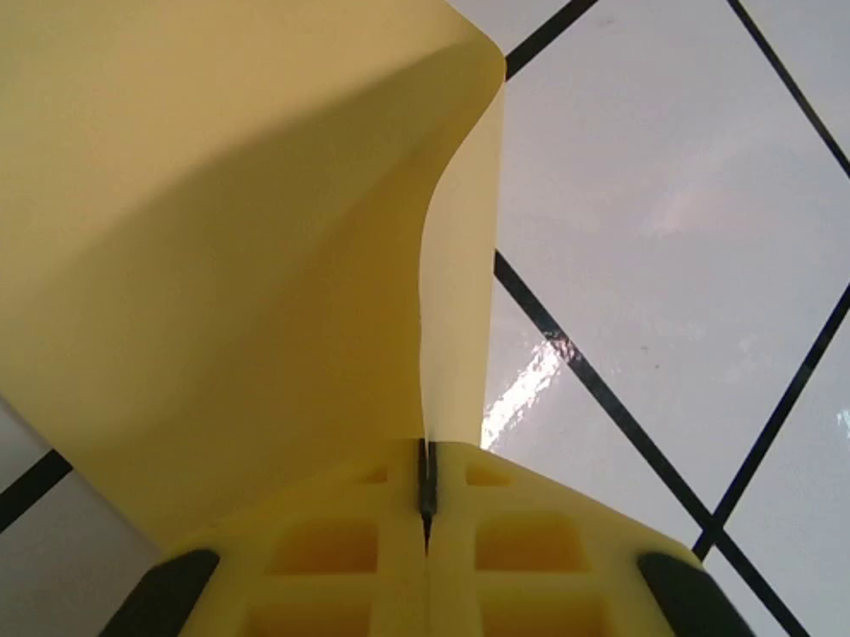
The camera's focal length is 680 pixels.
Query: In which direction and by how much should the end effector translate sideways to align with the paper sheet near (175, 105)? (Unit: m) Roughly is fine. Reply in plain English.
Result: The left-right offset of the paper sheet with respect to the end effector is 0.04 m left.
Query: Depth of the paper sheet from the viewer? (Unit: m) Roughly is fine. Reply in plain English.
Result: The camera is separated from the paper sheet by 0.11 m.
Query: What vertical correction in the tool frame aligns the tool tip with the paper sheet? (Unit: m) Roughly is fine. Reply in plain English.
Result: Viewed through the wrist-mounted camera, the paper sheet is displaced vertically from the gripper's boresight by 0.04 m up.
